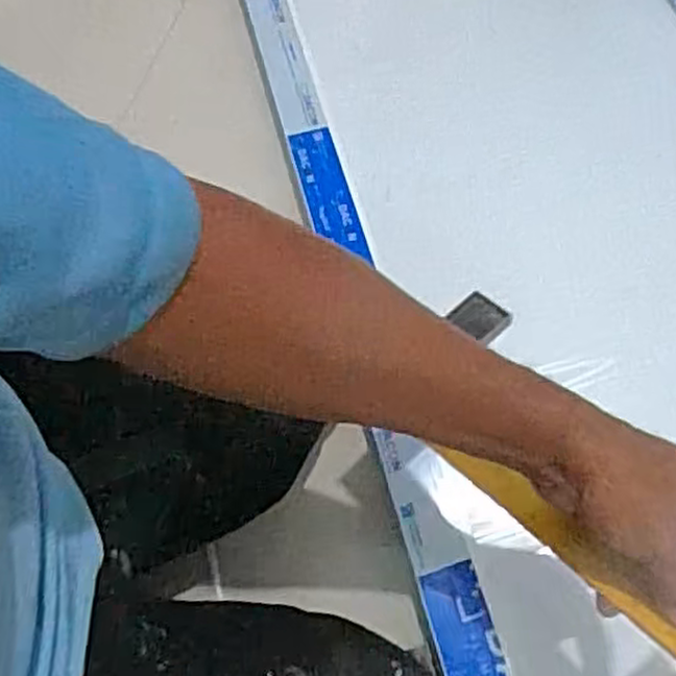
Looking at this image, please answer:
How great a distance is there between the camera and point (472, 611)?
0.67 metres

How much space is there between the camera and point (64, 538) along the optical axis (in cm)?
46.6

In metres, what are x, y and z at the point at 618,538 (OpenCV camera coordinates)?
(0.153, 0.106, 0.404)

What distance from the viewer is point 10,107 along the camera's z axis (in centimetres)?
27.2

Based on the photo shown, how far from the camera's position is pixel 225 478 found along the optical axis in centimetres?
60.1

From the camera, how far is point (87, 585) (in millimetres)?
477

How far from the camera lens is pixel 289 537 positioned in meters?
0.74

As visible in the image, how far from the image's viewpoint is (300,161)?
2.756 feet

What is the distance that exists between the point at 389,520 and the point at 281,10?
2.073 feet

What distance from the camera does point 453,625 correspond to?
2.177ft

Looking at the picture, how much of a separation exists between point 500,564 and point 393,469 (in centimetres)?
12.7

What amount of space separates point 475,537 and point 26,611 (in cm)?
39.2

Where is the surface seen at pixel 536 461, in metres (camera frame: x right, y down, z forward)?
(0.110, 0.065, 0.407)

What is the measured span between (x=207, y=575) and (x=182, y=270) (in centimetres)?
46.9

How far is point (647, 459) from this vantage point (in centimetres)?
39.7

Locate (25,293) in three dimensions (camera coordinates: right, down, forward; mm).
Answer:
(-109, -18, 279)
